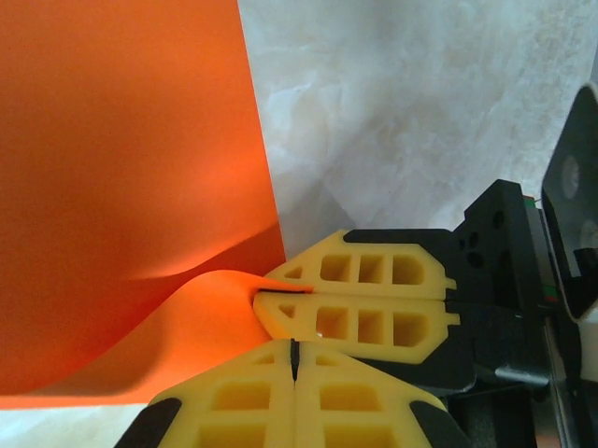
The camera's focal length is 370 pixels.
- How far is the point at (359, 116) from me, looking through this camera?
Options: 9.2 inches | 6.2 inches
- 6.2 inches
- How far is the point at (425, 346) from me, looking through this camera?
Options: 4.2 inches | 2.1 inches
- 4.2 inches
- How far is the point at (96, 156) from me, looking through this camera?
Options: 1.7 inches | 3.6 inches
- 3.6 inches
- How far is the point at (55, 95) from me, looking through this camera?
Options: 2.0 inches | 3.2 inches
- 3.2 inches
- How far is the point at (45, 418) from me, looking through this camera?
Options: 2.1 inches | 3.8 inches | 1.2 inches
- 3.8 inches
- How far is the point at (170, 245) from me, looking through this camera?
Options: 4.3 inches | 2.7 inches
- 4.3 inches
